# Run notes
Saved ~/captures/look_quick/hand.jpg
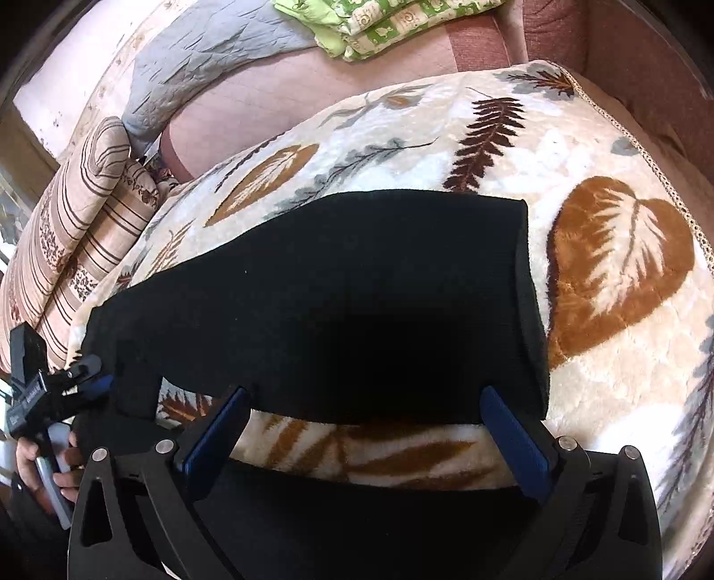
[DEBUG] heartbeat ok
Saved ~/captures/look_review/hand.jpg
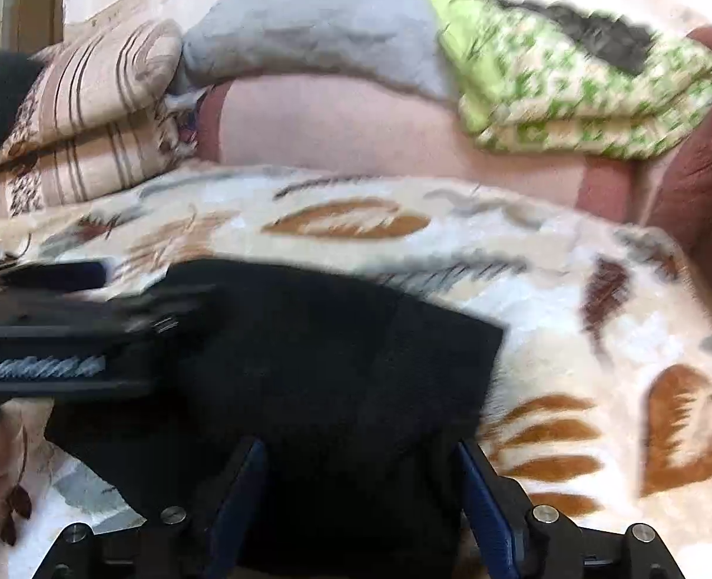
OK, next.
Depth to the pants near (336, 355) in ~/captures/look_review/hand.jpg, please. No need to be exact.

6 inches

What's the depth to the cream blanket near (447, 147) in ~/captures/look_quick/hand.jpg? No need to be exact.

7 inches

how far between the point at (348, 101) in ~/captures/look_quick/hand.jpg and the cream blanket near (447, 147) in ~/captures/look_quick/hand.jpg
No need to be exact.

11 inches

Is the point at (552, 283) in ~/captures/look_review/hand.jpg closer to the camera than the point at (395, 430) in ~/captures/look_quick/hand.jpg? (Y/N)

N

